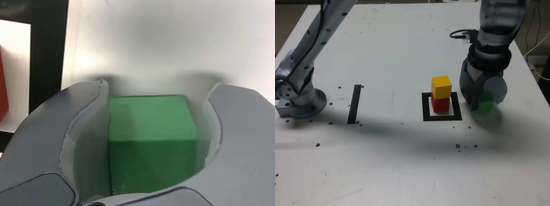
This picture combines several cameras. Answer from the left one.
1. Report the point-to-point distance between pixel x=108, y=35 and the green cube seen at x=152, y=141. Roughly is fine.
distance from pixel x=108, y=35 to the green cube seen at x=152, y=141 is roughly 59 mm
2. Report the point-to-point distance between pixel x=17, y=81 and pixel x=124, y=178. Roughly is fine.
distance from pixel x=17, y=81 to pixel x=124, y=178 is roughly 81 mm
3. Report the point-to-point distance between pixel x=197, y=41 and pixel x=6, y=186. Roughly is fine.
distance from pixel x=197, y=41 to pixel x=6, y=186 is roughly 114 mm
